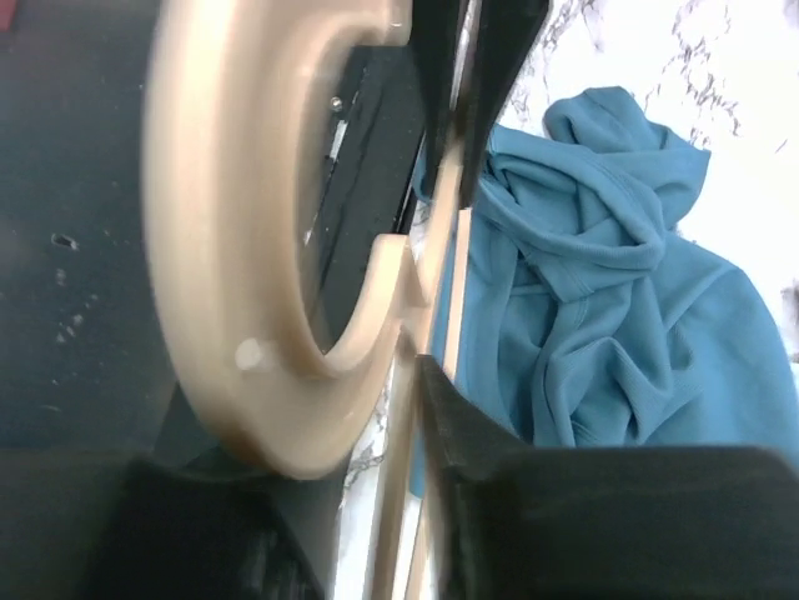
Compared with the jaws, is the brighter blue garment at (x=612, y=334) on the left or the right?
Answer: right
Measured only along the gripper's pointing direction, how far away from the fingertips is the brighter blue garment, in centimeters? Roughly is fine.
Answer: 9 cm
